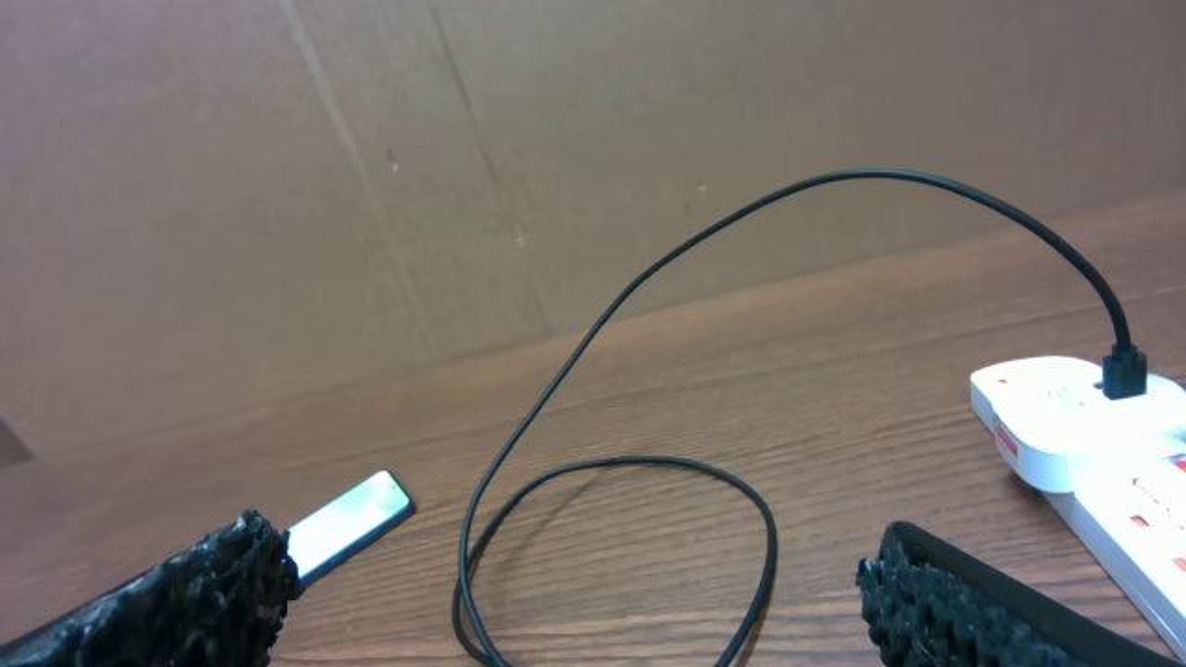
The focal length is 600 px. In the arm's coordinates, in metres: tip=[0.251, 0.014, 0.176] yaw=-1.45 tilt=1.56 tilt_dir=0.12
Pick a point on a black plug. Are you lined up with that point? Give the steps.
Black plug: pixel (1125, 364)
Spot straight below the gripper: below the picture
Gap right in the picture ≈ 0.213 m
Gap up in the picture ≈ 0.165 m
Picture right, in the arm's axes = (cos(yaw), sin(yaw)) = (cos(-1.45), sin(-1.45)) = (0.121, -0.993)
Picture up, in the arm's axes = (-sin(yaw), cos(yaw)) = (0.993, 0.121)
Move = gap right * picture right + gap up * picture up = 0.213 * (0.121, -0.993) + 0.165 * (0.993, 0.121) = (0.190, -0.192) m
Goal = tip + move = (0.251, 0.014) + (0.190, -0.192) = (0.441, -0.178) m
Length of the move = sqrt(0.190^2 + (-0.192)^2) = 0.270 m
Lined up (within 0.02 m)? 0.270 >= 0.02, so no
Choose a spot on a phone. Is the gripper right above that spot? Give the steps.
Phone: pixel (373, 508)
Spot straight below the gripper: below the picture
Gap right in the picture ≈ -0.231 m
Gap up in the picture ≈ 0.284 m
Picture right, in the arm's axes = (cos(yaw), sin(yaw)) = (cos(-1.45), sin(-1.45)) = (0.121, -0.993)
Picture up, in the arm's axes = (-sin(yaw), cos(yaw)) = (0.993, 0.121)
Move = gap right * picture right + gap up * picture up = -0.231 * (0.121, -0.993) + 0.284 * (0.993, 0.121) = (0.254, 0.264) m
Goal = tip + move = (0.251, 0.014) + (0.254, 0.264) = (0.505, 0.278) m
Length of the move = sqrt(0.254^2 + 0.264^2) = 0.366 m
Lined up (within 0.02 m)? 0.366 >= 0.02, so no
